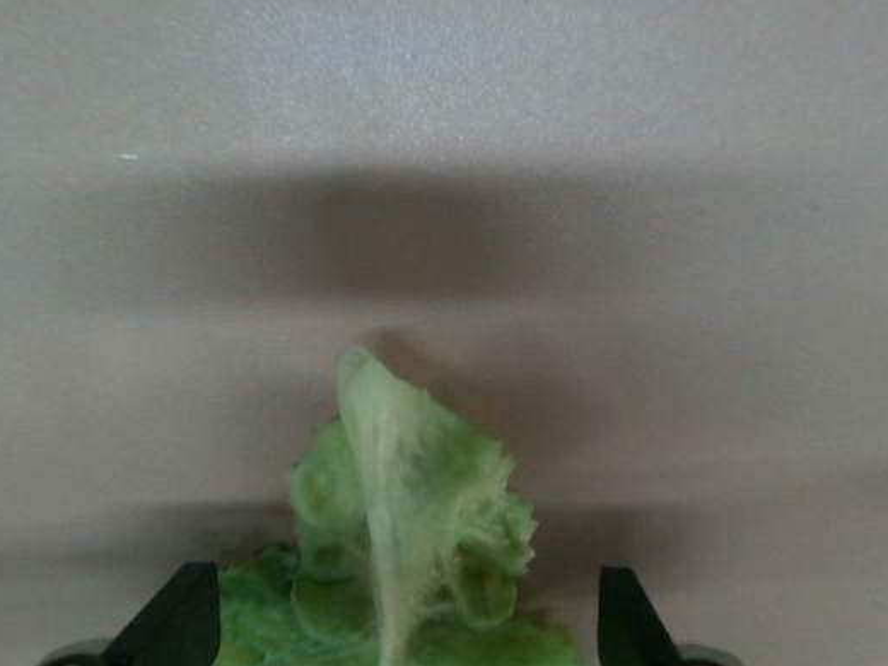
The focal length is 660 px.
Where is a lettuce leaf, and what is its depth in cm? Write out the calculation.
Pixel: (373, 639)
Edge pixels: (268, 550), (572, 647)
Span in pixels = √((572 − 268)² + (647 − 550)²) = 319 px
True span ≈ 8.3 cm
Depth = focal length × true span ÷ span in pixels = 660 × 8.3 ÷ 319 = 17.2 cm
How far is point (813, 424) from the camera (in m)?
0.170
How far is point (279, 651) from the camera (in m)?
0.167
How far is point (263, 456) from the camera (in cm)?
16.7
